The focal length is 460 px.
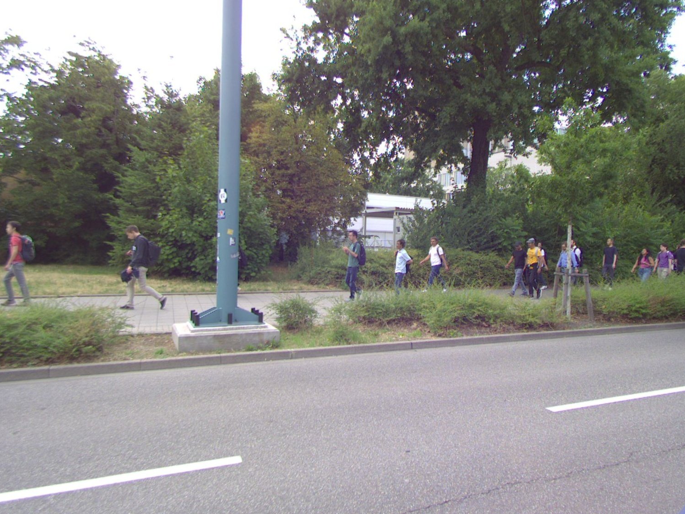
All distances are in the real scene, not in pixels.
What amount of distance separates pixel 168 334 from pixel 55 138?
16713mm

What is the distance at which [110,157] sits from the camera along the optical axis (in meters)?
22.5

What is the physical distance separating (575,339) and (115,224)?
14.7 m

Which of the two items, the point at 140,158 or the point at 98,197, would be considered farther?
the point at 98,197

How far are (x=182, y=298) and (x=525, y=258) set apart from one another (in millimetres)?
9830

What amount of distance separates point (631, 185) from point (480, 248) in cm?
1737

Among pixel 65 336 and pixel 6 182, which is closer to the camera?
pixel 65 336

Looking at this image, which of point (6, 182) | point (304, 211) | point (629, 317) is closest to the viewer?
point (629, 317)

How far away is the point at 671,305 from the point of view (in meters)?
10.1

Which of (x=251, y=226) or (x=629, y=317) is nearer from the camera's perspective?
(x=629, y=317)

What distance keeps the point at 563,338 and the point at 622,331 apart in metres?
1.71

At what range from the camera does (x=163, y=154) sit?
16774 mm

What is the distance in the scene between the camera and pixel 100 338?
606cm

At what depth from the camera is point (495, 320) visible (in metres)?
8.91

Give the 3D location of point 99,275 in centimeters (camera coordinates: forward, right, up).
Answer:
(1636, -860, -63)

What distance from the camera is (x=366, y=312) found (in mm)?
7938

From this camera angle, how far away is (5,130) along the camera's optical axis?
18511mm

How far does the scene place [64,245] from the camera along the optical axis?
868 inches

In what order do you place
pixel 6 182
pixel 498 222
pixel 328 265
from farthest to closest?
pixel 6 182 → pixel 498 222 → pixel 328 265

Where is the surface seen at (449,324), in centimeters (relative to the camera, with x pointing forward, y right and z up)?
(829, 196, -118)

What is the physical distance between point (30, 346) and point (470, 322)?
716 centimetres

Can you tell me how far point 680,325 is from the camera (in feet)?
31.9

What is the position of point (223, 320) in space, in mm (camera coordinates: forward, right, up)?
(7152, -1852, -955)
